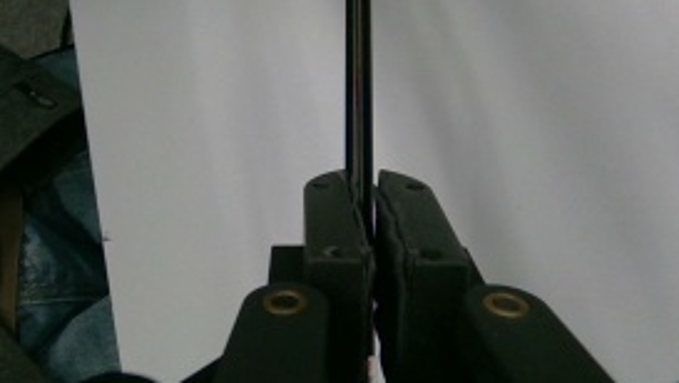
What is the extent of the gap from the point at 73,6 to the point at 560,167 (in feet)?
0.735

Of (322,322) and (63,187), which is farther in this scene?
(63,187)

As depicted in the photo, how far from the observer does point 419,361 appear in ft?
0.253

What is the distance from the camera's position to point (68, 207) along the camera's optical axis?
31.8cm

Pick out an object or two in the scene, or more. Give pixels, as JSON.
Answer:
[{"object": "rod", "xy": [356, 26]}]

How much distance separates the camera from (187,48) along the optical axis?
0.232 meters

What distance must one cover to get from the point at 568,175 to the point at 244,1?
15.3cm

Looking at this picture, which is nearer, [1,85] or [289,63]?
[289,63]

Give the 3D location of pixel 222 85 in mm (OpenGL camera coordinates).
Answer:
(-49, 45, -224)

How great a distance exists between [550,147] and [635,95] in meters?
0.039

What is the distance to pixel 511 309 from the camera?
7.0cm

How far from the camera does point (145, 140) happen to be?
218 mm

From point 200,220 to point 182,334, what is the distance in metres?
0.042

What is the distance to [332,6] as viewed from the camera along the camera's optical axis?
23.3 cm

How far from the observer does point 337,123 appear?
8.43 inches

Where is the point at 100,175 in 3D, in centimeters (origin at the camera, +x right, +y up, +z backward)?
(-9.7, 0.7, -21.4)

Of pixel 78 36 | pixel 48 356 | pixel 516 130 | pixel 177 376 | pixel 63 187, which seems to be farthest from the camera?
pixel 63 187

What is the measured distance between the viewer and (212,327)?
0.192 metres
